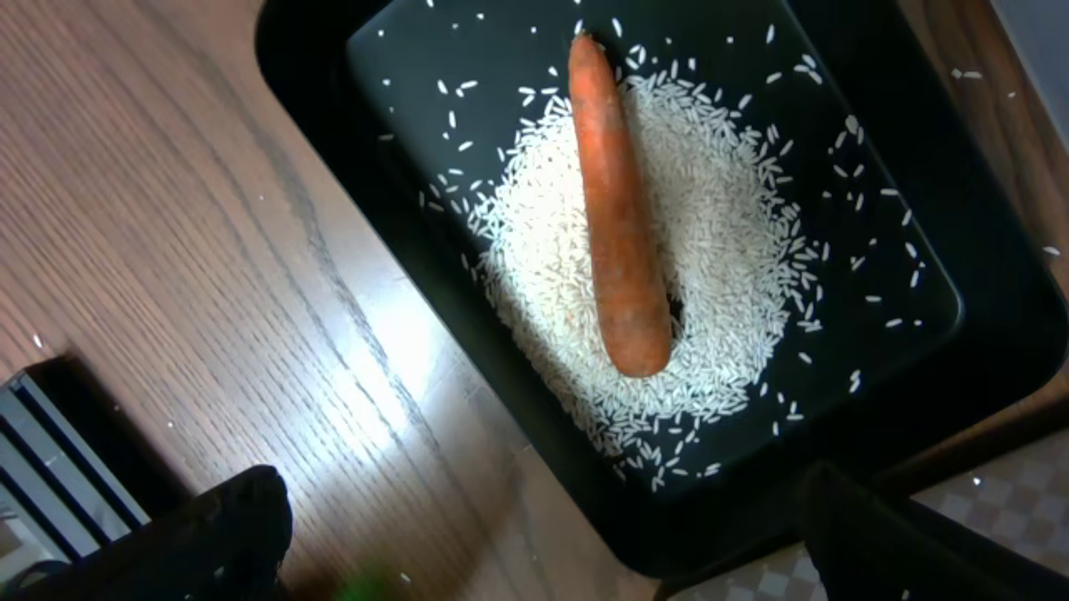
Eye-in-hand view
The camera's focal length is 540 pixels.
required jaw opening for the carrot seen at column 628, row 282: 2.3 centimetres
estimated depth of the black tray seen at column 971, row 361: 21.8 centimetres
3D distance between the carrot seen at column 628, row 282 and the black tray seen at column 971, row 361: 14.6 centimetres
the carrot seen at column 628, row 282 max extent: 12.7 centimetres
